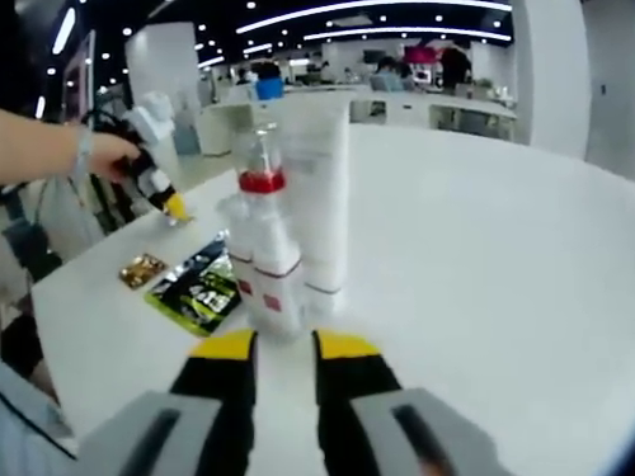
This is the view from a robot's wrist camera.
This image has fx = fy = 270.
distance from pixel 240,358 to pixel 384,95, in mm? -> About 2607 mm.
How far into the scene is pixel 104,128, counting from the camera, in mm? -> About 272 mm.
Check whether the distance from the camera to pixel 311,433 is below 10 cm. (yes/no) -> No.
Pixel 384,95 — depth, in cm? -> About 220.3 cm.
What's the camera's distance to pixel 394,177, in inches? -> About 22.3 in.
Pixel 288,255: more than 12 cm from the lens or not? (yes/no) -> Yes.
